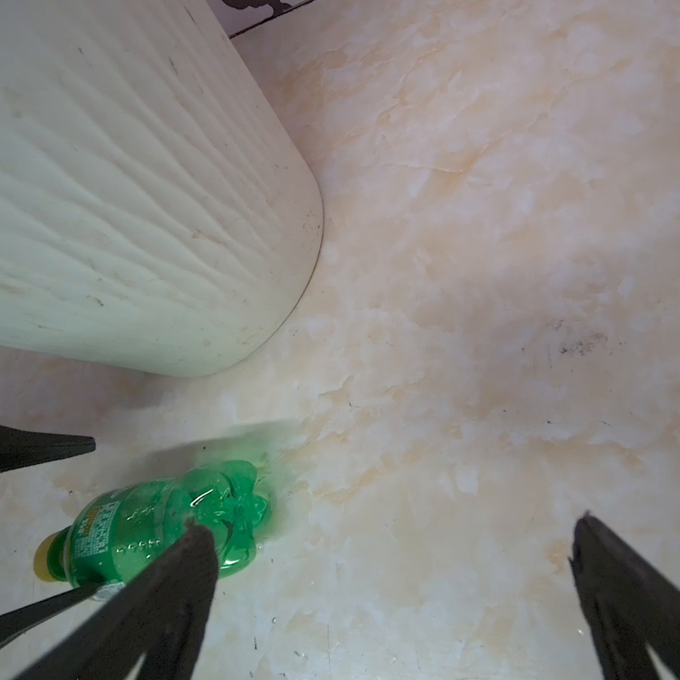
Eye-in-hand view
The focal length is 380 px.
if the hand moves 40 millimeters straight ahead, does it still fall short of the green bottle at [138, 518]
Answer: Yes
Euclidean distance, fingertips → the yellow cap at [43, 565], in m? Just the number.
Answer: 0.269
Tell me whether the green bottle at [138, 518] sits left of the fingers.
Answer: Yes
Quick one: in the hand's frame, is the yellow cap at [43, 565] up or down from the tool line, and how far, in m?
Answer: 0.142 down
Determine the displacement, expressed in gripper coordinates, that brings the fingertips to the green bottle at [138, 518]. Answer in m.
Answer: 0.143 to the left, then 0.103 down, then 0.086 forward
